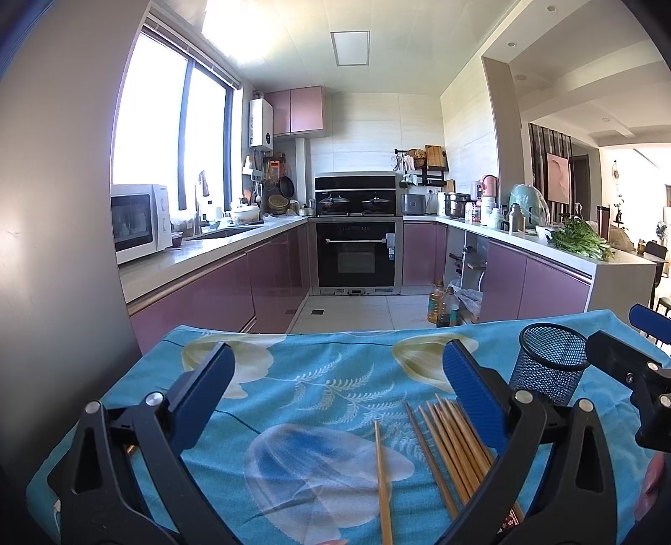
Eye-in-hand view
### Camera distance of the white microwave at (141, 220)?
Around 656 mm

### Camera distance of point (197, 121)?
Around 1576 mm

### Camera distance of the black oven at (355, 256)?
Around 2517 mm

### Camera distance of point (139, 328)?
Around 446 mm

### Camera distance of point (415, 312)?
Around 2183 mm

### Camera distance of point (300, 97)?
Around 2383 mm

